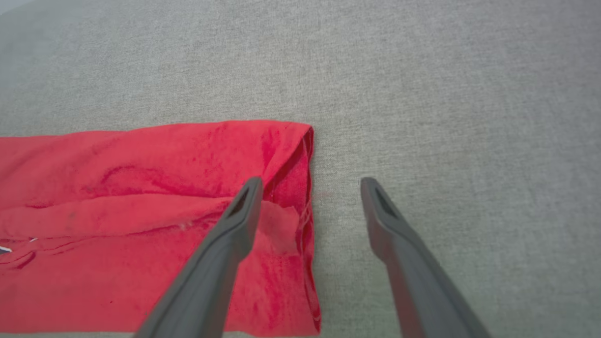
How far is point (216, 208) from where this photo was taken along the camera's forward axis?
5.91 inches

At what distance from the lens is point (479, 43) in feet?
0.535

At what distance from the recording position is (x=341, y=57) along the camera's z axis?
0.590 feet

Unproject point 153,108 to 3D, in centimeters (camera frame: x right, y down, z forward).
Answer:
(-11.6, -4.9, 20.1)

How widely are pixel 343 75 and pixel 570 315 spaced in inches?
7.42

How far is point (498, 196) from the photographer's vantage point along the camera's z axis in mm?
134

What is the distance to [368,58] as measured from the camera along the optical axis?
0.575 feet

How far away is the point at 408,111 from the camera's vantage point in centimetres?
15.7

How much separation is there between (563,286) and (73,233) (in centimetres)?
29.4

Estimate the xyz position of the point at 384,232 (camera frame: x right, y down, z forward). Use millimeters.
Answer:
(27, 21, 79)

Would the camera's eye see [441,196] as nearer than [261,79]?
Yes

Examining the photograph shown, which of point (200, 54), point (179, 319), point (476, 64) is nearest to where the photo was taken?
point (179, 319)

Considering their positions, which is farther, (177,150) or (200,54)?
(200,54)

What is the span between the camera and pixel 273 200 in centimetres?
14.9

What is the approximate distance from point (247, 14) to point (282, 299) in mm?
225

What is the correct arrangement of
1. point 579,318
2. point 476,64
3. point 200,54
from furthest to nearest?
point 200,54, point 476,64, point 579,318

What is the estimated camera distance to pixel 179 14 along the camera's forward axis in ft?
0.787

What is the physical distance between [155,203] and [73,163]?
3.17 inches

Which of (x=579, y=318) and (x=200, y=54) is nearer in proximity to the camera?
(x=579, y=318)

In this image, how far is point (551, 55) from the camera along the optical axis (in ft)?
0.495

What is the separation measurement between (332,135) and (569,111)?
144 millimetres

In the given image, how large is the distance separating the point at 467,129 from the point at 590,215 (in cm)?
7.9

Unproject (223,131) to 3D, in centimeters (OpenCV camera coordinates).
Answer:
(-4.9, -2.4, 16.3)
